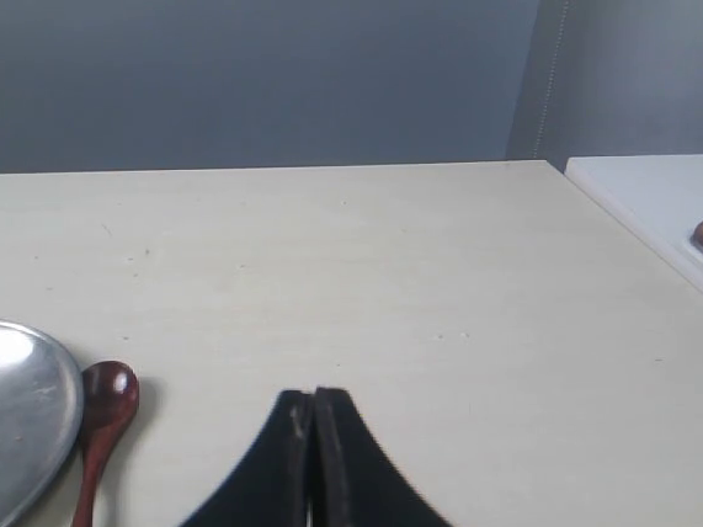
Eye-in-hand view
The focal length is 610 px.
Measured sideways from the fingers, the position of the dark reddish wooden spoon at <111, 382> is 4.7 inches to the left.
Along the camera's viewing axis, the dark reddish wooden spoon at <111, 382> is 14.2 inches out.
